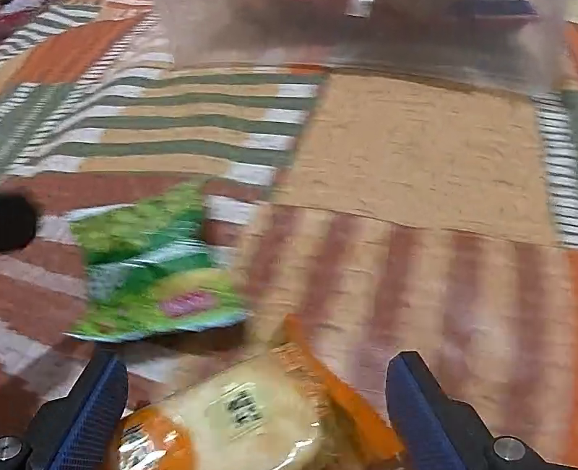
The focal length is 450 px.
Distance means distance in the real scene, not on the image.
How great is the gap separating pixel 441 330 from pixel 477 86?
14.7 centimetres

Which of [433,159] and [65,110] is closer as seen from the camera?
[433,159]

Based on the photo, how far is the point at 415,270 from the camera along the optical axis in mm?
145

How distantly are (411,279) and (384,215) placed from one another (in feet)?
0.10

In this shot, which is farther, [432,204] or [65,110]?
[65,110]

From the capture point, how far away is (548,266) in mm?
138

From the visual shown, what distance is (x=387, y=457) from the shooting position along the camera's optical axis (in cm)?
9.7

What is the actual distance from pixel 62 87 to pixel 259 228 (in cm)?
26.3

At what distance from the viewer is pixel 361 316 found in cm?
13.5

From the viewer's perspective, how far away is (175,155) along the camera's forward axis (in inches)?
8.32

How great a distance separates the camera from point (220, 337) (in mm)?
136

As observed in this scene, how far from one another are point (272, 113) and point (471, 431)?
0.592ft

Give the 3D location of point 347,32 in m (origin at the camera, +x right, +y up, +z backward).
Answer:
(0.032, 0.108, -0.220)

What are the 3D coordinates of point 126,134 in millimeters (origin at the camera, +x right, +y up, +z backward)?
(-90, 56, -233)

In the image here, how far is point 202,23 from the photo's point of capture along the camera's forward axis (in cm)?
24.6

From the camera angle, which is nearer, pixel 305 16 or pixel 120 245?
pixel 120 245

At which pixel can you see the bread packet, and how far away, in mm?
(225, 450), 88 mm

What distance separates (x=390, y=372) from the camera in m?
0.11
